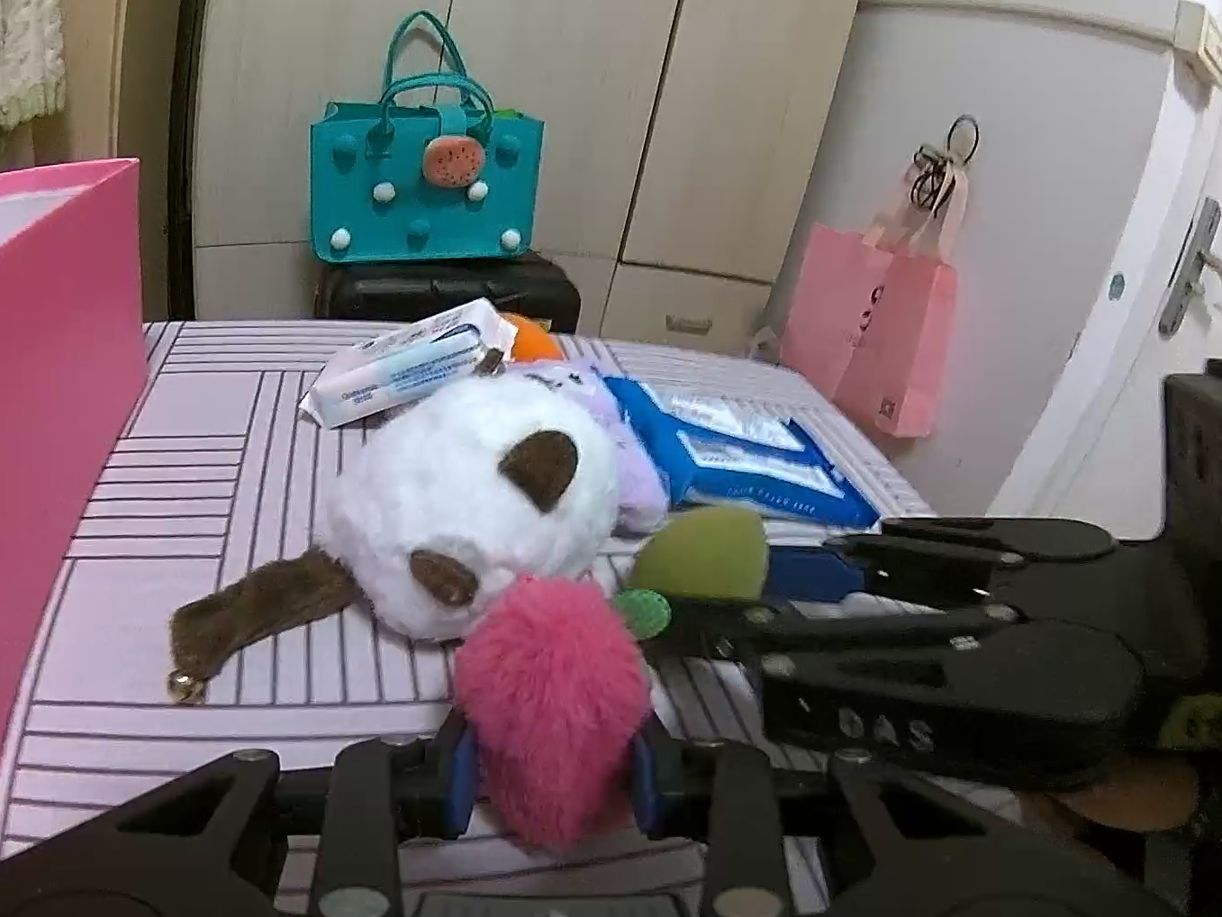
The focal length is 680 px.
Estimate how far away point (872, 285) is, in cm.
87.1
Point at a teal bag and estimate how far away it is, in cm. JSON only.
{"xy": [447, 178], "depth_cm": 72.9}
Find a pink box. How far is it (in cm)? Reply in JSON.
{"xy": [1, 459], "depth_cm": 13.7}
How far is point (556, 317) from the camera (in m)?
0.886
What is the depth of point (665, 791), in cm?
10.3
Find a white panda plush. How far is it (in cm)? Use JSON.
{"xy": [492, 484], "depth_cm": 16.1}
